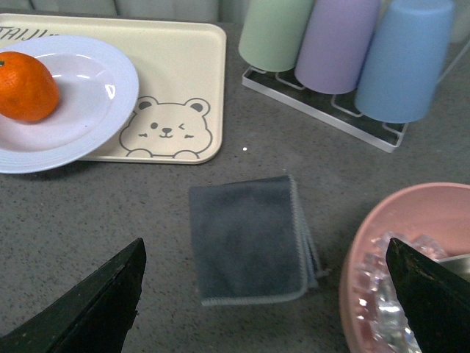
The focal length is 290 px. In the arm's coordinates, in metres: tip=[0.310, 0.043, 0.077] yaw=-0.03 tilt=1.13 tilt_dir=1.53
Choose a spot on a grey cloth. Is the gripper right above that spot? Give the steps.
Grey cloth: at (257, 257)
Going straight down, the gripper lands at: (238, 328)
Gap right in the picture ~ 0.018 m
Gap up in the picture ~ 0.064 m
Picture right, in the arm's axes = (cos(yaw), sin(yaw)) = (cos(-0.03), sin(-0.03)) = (1.000, -0.030)
Picture up, in the arm's axes = (-sin(yaw), cos(yaw)) = (0.030, 1.000)
Move = gap right * picture right + gap up * picture up = 0.018 * (1.000, -0.030) + 0.064 * (0.030, 1.000) = (0.020, 0.063) m
Goal = tip + move = (0.310, 0.043) + (0.020, 0.063) = (0.330, 0.106) m
Distance to move = sqrt(0.020**2 + 0.063**2) = 0.066 m
Lined up (within 0.02 m)? 0.066 >= 0.02, so no
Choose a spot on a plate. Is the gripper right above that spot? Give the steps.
Plate: at (97, 79)
Going straight down, the gripper lands at: (238, 328)
Gap right in the picture ~ -0.200 m
Gap up in the picture ~ 0.310 m
Picture right, in the arm's axes = (cos(yaw), sin(yaw)) = (cos(-0.03), sin(-0.03)) = (1.000, -0.030)
Picture up, in the arm's axes = (-sin(yaw), cos(yaw)) = (0.030, 1.000)
Move = gap right * picture right + gap up * picture up = -0.200 * (1.000, -0.030) + 0.310 * (0.030, 1.000) = (-0.191, 0.316) m
Goal = tip + move = (0.310, 0.043) + (-0.191, 0.316) = (0.119, 0.359) m
Distance to move = sqrt((-0.191)**2 + 0.316**2) = 0.369 m
Lined up (within 0.02 m)? 0.369 >= 0.02, so no
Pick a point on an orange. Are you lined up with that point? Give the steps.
Orange: at (30, 95)
Going straight down, the gripper lands at: (238, 328)
Gap right in the picture ~ -0.236 m
Gap up in the picture ~ 0.222 m
Picture right, in the arm's axes = (cos(yaw), sin(yaw)) = (cos(-0.03), sin(-0.03)) = (1.000, -0.030)
Picture up, in the arm's axes = (-sin(yaw), cos(yaw)) = (0.030, 1.000)
Move = gap right * picture right + gap up * picture up = -0.236 * (1.000, -0.030) + 0.222 * (0.030, 1.000) = (-0.229, 0.229) m
Goal = tip + move = (0.310, 0.043) + (-0.229, 0.229) = (0.081, 0.272) m
Distance to move = sqrt((-0.229)**2 + 0.229**2) = 0.324 m
Lined up (within 0.02 m)? 0.324 >= 0.02, so no
